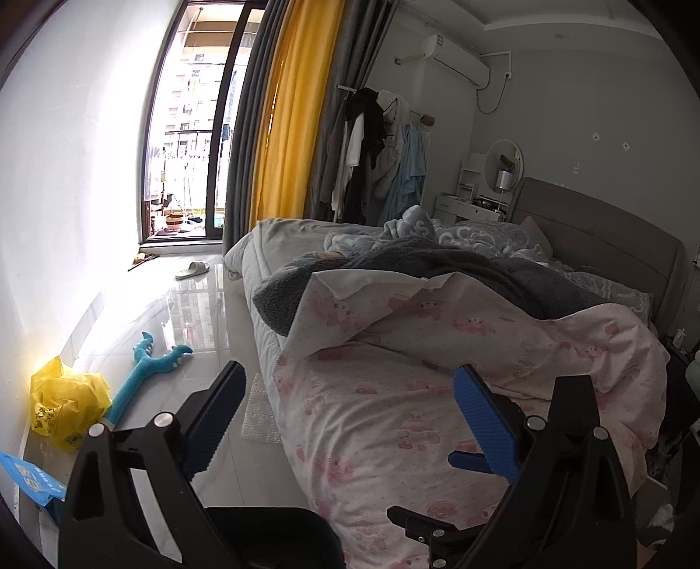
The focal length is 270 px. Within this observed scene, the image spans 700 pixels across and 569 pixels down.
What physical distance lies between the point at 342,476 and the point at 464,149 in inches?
118.01

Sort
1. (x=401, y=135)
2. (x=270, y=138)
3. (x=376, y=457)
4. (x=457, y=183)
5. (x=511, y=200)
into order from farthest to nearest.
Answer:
(x=457, y=183), (x=511, y=200), (x=401, y=135), (x=270, y=138), (x=376, y=457)

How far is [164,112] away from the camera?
146.3cm

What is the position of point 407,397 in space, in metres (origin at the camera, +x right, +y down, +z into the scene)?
(0.080, 0.142, 0.332)

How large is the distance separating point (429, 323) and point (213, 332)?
3.238 ft

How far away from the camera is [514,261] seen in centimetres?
57.8

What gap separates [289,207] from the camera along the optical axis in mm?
1905

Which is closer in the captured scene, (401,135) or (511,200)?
(401,135)

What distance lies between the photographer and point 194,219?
8.219 ft

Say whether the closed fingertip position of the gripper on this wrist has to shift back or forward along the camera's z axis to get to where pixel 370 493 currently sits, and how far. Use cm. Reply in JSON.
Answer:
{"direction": "forward", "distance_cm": 9.8}

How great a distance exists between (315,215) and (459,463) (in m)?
1.94

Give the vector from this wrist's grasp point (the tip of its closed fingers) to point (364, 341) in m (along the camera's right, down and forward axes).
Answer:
(0.027, 0.047, 0.298)

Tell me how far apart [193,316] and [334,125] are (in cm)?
153.2

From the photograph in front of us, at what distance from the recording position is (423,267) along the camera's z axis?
43.3cm

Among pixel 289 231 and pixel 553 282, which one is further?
pixel 289 231

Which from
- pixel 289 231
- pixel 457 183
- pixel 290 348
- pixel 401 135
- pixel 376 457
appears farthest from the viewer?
pixel 457 183

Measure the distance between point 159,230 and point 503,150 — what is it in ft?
11.24

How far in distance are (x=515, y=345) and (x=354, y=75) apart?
7.126 feet

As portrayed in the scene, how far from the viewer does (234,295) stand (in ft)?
4.58

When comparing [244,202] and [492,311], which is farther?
[244,202]

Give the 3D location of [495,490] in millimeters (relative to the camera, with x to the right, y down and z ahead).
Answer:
(158, 214, 194)

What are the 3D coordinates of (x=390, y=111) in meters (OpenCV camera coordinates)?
(0.324, -1.370, 1.722)

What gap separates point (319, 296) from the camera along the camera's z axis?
0.38 m

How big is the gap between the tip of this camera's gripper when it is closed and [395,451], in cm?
20.4

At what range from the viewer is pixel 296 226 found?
1.11 m

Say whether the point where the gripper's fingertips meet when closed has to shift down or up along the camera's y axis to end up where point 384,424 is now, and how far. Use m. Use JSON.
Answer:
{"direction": "down", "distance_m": 0.127}

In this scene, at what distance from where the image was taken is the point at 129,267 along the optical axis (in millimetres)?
1462
